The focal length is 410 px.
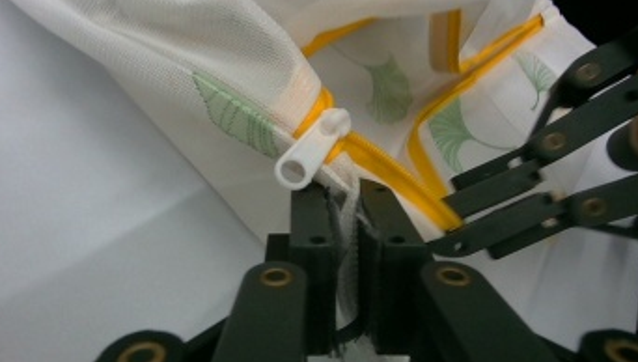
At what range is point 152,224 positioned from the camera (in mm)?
117

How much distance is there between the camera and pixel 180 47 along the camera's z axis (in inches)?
3.61

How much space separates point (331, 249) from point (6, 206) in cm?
8.6

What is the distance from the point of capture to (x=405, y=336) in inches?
2.98

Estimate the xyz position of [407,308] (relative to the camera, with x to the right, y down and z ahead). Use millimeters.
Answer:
(16, 23, 74)

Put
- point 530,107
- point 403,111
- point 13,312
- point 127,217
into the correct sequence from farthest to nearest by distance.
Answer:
1. point 530,107
2. point 403,111
3. point 127,217
4. point 13,312

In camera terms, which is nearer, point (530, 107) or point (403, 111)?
point (403, 111)

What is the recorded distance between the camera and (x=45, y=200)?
0.346ft

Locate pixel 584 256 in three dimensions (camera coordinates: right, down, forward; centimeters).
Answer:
(14.0, 4.0, 21.6)

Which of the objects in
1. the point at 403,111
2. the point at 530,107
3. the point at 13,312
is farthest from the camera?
the point at 530,107

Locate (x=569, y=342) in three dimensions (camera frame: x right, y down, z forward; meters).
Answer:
(0.110, 0.071, 0.179)

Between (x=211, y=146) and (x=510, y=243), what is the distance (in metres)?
0.096

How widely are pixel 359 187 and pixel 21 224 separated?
0.086 meters

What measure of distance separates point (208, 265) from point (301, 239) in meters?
0.055

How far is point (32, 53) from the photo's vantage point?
0.409 feet

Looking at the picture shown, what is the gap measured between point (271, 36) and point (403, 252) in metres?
0.054

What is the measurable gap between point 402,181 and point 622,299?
18.2 cm

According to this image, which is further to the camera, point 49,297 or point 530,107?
point 530,107

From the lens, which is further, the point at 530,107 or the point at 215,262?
the point at 530,107

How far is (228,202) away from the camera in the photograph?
0.391ft

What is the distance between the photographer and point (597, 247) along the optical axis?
225mm

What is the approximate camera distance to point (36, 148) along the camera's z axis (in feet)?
0.364

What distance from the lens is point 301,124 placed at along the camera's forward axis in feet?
0.297
